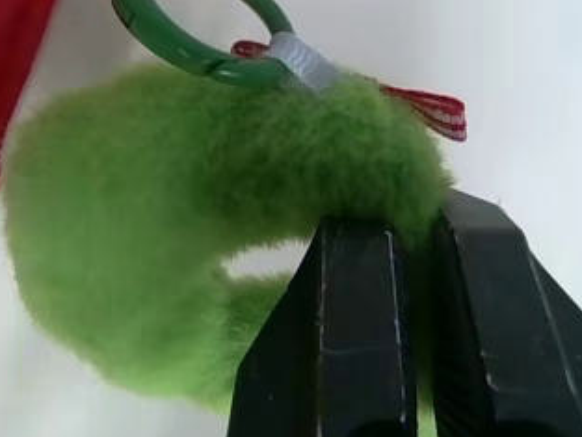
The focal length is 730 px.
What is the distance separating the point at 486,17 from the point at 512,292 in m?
0.166

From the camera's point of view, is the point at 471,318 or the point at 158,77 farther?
the point at 158,77

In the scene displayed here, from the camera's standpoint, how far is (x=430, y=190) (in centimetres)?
8.4

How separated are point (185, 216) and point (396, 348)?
3.8 centimetres

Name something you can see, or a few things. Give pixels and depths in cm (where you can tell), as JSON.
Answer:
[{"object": "green fuzzy ball", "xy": [188, 233], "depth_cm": 9.3}, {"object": "green ring", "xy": [188, 21]}]

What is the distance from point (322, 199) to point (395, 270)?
0.054 feet

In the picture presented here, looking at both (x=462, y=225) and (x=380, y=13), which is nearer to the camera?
(x=462, y=225)

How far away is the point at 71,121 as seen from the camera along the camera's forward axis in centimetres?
9.5

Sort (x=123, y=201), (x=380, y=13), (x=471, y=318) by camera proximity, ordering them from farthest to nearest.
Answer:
(x=380, y=13)
(x=123, y=201)
(x=471, y=318)

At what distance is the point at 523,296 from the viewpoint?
6.9 centimetres

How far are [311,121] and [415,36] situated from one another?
126mm

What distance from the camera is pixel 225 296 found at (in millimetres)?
99

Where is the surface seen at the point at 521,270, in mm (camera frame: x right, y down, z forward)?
(23, 5, 72)

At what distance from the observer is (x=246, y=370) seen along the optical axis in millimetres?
68

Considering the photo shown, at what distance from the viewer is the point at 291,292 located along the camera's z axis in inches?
2.94

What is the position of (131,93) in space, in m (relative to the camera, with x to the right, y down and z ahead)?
(-0.021, -0.017, 0.095)

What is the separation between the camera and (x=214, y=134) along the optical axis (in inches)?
3.53

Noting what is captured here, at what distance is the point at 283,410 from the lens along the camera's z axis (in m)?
0.063
